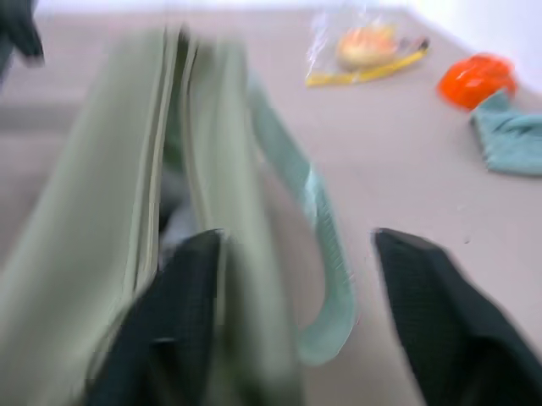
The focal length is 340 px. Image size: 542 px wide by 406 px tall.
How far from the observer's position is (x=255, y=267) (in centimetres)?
9.5

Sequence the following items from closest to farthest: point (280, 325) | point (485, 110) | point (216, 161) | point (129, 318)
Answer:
point (129, 318) → point (280, 325) → point (216, 161) → point (485, 110)

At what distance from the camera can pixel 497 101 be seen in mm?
450

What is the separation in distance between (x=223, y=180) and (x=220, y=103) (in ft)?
0.110

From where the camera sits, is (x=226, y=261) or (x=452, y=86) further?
(x=452, y=86)

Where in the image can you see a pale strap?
[318,220]

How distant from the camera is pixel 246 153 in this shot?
0.383 feet

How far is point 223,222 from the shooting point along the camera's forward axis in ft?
0.340

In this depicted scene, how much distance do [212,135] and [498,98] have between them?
19.01 inches

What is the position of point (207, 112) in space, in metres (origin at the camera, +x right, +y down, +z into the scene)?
(-0.022, -0.034, 0.127)

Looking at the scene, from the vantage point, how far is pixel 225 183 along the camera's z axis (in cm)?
11.2

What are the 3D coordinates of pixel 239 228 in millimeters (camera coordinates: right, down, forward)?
(-8, 8, 101)

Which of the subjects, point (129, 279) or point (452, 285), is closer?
point (452, 285)

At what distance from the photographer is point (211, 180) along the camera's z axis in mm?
115

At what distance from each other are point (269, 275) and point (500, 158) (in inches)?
15.23

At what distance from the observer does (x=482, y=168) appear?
38.1cm

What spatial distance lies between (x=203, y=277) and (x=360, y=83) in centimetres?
50.0

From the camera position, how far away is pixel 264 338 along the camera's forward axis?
81 millimetres
